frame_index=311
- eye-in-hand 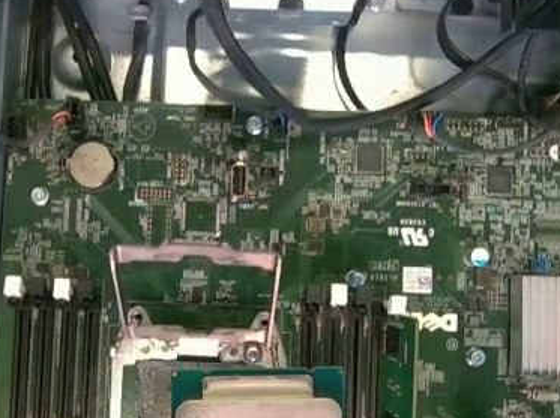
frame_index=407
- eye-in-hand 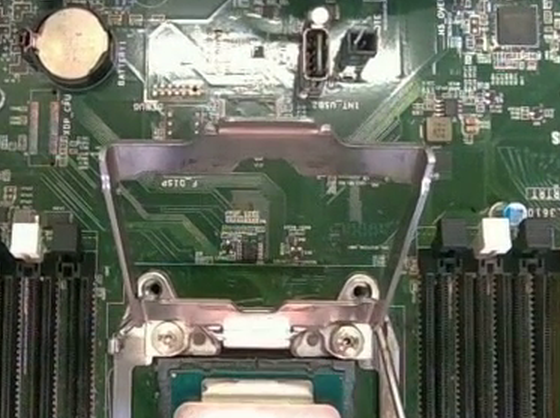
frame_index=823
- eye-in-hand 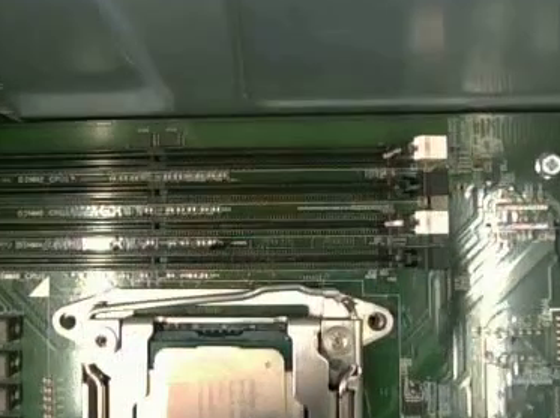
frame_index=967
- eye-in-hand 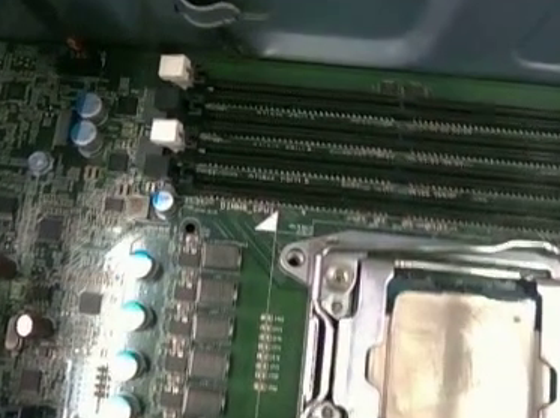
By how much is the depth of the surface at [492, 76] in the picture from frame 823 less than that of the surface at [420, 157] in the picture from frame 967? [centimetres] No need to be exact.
3
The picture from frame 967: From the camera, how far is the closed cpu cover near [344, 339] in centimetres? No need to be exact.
17
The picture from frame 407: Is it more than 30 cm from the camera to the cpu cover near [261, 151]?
no
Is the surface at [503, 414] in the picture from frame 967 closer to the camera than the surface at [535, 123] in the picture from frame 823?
yes
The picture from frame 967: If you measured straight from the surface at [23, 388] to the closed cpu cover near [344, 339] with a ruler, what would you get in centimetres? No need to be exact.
9
